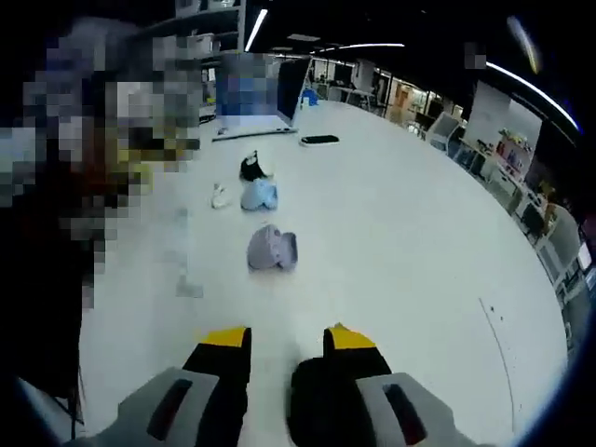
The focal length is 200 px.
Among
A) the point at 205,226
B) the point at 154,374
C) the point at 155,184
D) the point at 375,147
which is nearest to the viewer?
the point at 154,374

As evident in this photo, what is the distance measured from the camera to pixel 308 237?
0.27m

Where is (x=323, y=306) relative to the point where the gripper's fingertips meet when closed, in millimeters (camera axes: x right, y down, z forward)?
(24, 21, 70)

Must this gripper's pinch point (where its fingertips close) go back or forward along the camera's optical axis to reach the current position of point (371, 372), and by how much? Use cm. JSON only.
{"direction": "back", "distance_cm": 7.0}

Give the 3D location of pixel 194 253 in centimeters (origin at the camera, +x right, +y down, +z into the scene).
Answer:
(-12.7, 2.4, 23.6)

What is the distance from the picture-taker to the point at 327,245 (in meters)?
0.26

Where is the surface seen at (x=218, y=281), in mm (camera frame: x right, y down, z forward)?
(-83, 53, 212)

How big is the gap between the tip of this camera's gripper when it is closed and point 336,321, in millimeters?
78

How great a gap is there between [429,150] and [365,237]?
0.78 metres

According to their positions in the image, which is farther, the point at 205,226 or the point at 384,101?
the point at 384,101

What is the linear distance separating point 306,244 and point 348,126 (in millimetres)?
693

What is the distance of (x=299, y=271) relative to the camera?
228 millimetres

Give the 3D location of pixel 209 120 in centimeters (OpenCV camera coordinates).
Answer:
(-36.4, -51.4, 71.7)

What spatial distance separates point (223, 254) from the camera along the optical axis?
23.9 cm

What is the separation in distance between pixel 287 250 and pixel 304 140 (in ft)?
1.30

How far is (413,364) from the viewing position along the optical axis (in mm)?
146

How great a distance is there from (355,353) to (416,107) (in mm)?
5787

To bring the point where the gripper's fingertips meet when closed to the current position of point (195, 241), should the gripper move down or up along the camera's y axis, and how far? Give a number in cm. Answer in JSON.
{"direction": "up", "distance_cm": 4.7}

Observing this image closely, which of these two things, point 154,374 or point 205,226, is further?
point 205,226

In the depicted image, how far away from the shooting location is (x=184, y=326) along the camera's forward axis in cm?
17.0

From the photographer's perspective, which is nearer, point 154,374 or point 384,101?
point 154,374

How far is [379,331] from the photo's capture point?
177mm

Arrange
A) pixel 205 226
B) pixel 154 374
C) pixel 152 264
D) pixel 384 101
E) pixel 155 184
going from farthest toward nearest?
pixel 384 101
pixel 155 184
pixel 205 226
pixel 152 264
pixel 154 374

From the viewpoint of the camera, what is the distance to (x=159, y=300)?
0.19 meters

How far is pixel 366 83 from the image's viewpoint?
12.413 ft

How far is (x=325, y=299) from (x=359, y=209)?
0.586 feet

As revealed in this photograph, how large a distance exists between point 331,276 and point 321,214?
0.11 m
